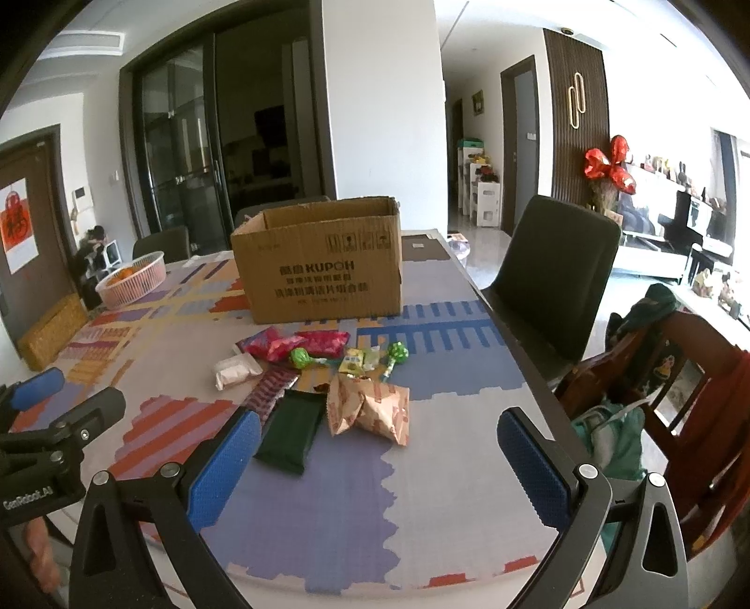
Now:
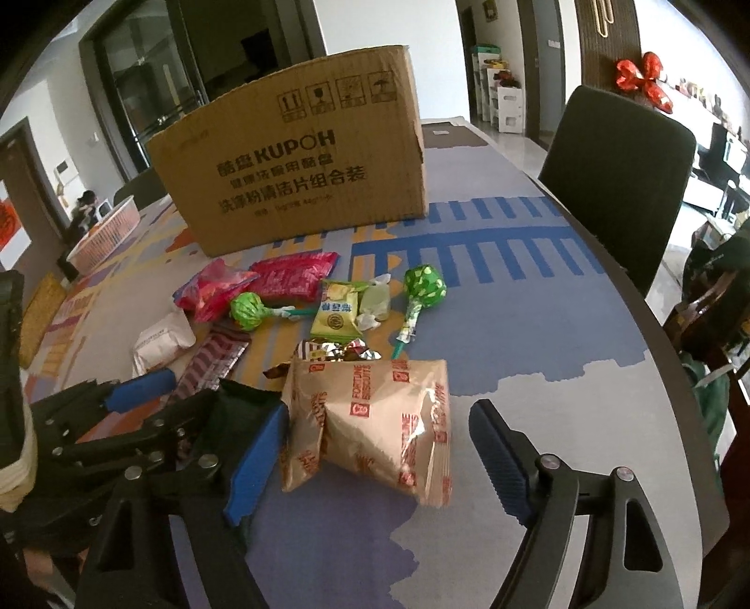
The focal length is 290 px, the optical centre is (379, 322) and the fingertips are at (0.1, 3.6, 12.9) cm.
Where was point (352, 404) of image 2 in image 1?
[375, 397]
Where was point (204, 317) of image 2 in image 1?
[271, 358]
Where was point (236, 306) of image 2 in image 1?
[294, 354]
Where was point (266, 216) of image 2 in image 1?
[304, 304]
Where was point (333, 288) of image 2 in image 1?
[351, 350]
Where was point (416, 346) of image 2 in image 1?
[392, 379]
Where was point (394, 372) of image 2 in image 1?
[388, 388]
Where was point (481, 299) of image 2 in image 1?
[427, 359]
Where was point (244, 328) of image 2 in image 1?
[297, 366]
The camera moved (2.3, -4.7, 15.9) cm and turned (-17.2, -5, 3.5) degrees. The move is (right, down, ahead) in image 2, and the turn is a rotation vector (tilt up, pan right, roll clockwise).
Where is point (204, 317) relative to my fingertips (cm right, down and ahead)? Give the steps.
Match in image 1: (271, 358)
Lens distortion: too large to triangulate
Depth ≈ 17.0 cm
Right of the camera ≈ -11.8 cm
Down from the camera ≈ -0.4 cm
Offset = (right, down, depth) − fingertips = (-11.8, -0.4, 17.0) − (0.1, 3.6, 12.9) = (-11.9, -4.0, 4.1) cm
Would closing now pinch that exact spot? no
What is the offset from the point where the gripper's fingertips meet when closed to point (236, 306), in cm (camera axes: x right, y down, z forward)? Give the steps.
Match in image 1: (294, 354)
Lens distortion: too large to triangulate
Depth ≈ 16.9 cm
Right of the camera ≈ -9.2 cm
Down from the camera ≈ -1.0 cm
Offset = (right, down, depth) − fingertips = (-9.2, -1.0, 16.9) − (0.1, 3.6, 12.9) = (-9.3, -4.6, 4.0) cm
Would closing now pinch that exact spot? no
